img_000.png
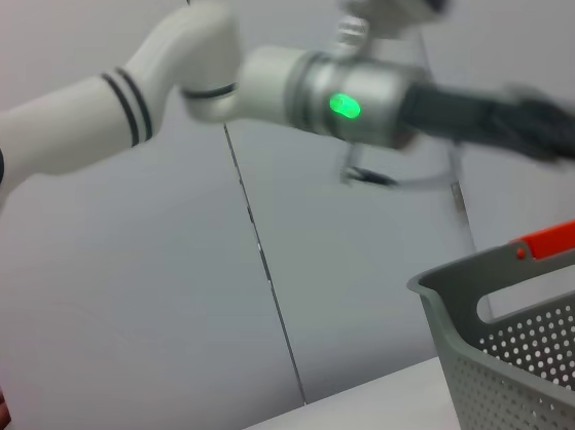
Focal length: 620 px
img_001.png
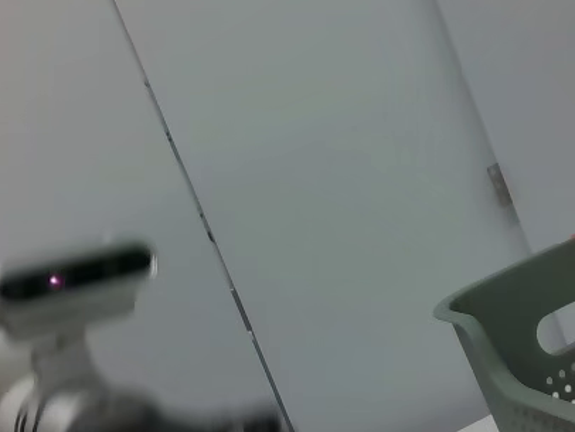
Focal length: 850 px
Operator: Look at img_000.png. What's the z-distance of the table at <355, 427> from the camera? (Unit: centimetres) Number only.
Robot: 72.7
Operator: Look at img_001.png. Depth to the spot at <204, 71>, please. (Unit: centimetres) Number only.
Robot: 85.2
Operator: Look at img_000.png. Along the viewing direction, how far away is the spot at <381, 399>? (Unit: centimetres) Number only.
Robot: 78.2
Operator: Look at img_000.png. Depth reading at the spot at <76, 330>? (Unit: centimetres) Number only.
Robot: 88.0
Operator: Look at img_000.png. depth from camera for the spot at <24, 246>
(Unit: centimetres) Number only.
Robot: 86.4
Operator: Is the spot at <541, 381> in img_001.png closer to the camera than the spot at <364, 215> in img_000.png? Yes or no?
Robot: Yes
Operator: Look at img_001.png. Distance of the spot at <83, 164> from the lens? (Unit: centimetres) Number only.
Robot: 84.5
